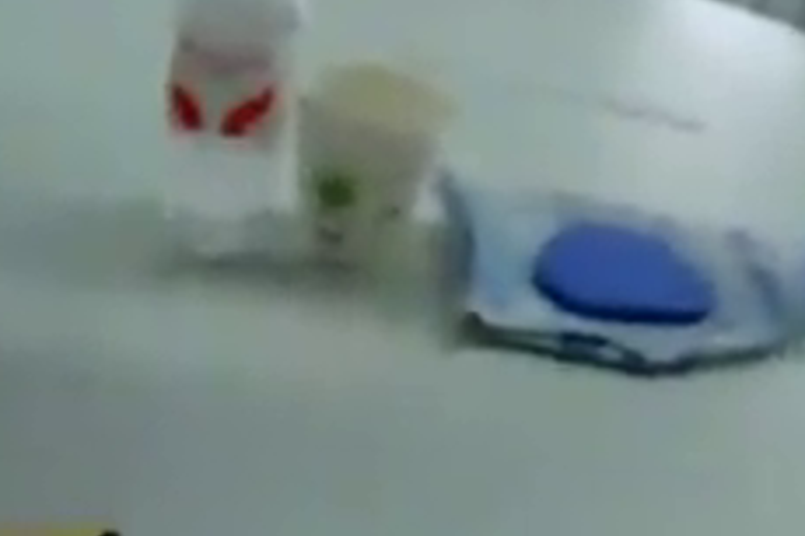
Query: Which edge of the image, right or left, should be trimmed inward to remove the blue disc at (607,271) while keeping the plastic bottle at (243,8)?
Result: Right.
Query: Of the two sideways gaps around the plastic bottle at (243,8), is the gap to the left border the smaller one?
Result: Yes.
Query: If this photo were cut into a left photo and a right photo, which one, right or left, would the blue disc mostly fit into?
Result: Right.
